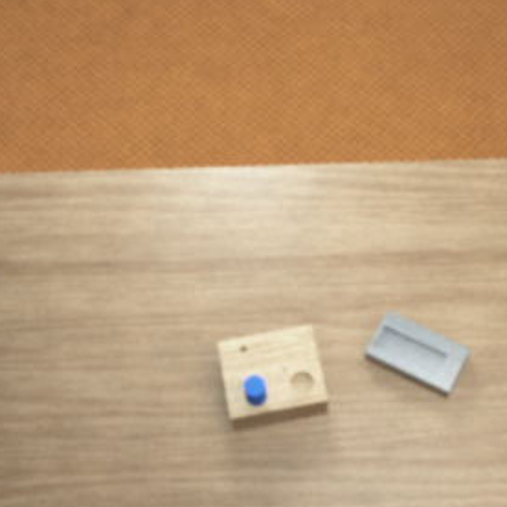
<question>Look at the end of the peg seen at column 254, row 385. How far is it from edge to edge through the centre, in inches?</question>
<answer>0.9</answer>
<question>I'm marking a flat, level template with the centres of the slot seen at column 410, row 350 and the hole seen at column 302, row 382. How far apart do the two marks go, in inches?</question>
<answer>5.0</answer>
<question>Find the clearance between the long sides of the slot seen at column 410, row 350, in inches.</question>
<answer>1.1</answer>
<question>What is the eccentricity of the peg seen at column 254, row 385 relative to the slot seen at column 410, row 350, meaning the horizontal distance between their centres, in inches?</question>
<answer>7.0</answer>
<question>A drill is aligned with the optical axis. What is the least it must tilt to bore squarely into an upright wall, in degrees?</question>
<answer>62</answer>
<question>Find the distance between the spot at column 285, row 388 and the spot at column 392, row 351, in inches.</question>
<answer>5.2</answer>
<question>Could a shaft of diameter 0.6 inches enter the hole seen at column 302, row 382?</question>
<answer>Yes.</answer>
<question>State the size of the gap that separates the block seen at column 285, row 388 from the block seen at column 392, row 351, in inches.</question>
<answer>2.1</answer>
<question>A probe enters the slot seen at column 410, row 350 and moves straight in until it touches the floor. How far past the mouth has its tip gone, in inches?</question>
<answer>0.3</answer>
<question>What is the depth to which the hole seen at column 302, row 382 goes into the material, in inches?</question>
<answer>0.4</answer>
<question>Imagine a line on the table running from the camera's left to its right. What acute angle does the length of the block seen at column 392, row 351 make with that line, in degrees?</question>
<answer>29</answer>
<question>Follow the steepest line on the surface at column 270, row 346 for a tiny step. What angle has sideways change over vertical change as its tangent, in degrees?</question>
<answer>90</answer>
